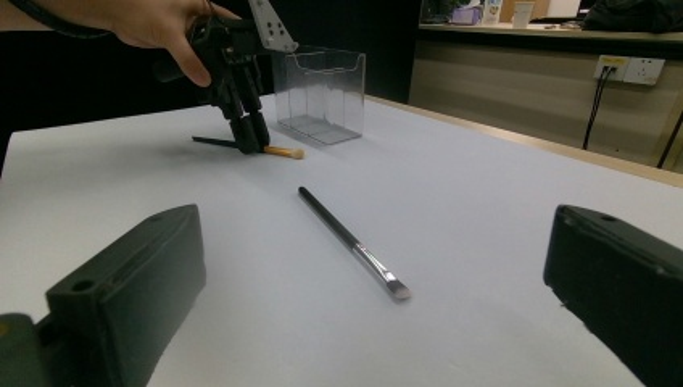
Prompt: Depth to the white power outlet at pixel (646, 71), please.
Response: 111.6 cm.

